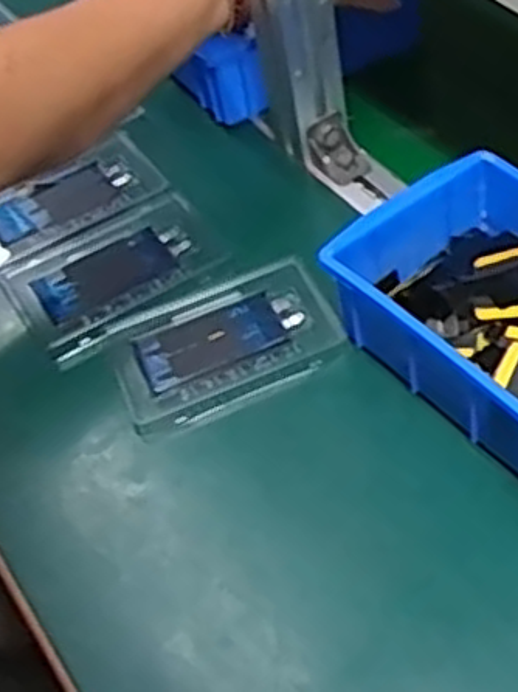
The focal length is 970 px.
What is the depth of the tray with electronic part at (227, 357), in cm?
57.6
